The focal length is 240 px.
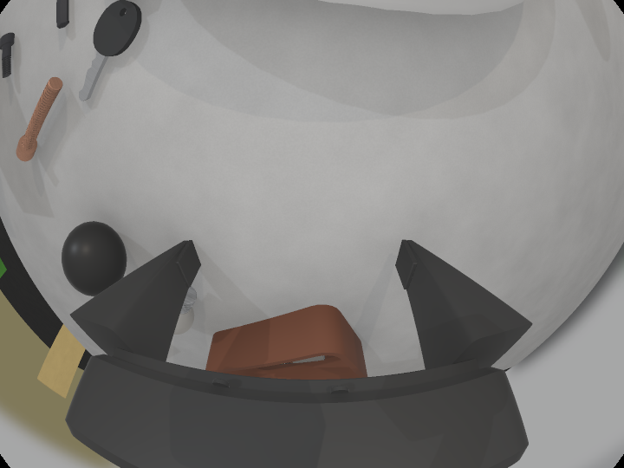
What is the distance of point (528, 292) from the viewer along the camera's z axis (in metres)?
0.17

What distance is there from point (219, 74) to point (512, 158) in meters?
0.15

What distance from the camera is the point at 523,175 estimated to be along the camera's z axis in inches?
3.88

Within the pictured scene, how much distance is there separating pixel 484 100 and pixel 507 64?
27 mm

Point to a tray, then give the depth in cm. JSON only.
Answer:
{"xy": [290, 345], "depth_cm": 13.2}

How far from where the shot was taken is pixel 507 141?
8.8cm

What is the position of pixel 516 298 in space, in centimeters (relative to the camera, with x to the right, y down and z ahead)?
(21.0, 6.6, 17.4)

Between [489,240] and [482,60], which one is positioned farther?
[489,240]

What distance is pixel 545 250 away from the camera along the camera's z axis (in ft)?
0.45

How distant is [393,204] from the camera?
0.11 meters

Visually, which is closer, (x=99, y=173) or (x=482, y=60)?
(x=482, y=60)

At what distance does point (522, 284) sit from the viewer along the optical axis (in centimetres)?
16.1

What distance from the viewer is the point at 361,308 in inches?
6.07

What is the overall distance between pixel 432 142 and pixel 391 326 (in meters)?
0.14

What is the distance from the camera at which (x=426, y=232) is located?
0.392ft

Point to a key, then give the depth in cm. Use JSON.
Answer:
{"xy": [120, 48], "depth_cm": 5.3}

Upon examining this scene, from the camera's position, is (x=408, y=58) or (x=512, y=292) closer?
(x=408, y=58)

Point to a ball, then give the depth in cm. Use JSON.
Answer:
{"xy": [94, 257], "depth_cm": 8.1}

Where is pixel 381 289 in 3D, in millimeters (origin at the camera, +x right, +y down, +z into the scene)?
(44, 36, 144)

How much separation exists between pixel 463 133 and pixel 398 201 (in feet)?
0.15
